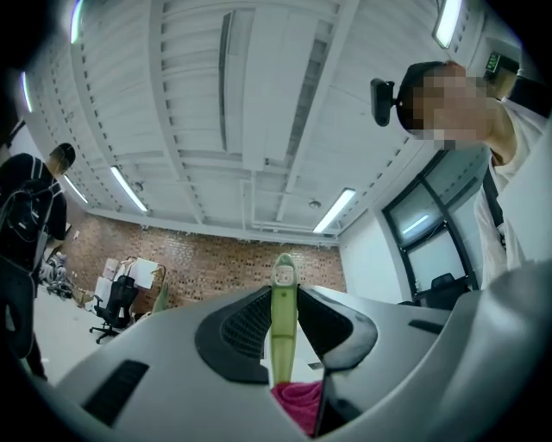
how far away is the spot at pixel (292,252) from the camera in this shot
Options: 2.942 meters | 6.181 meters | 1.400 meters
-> 2.942 meters
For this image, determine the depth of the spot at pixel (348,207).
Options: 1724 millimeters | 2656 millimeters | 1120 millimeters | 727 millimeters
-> 2656 millimeters
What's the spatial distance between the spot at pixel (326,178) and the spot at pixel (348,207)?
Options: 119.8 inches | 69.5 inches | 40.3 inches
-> 40.3 inches
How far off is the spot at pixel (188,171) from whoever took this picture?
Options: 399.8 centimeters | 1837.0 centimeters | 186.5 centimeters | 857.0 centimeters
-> 186.5 centimeters
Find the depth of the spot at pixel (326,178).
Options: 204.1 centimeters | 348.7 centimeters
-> 204.1 centimeters
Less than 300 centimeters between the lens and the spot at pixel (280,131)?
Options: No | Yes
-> Yes
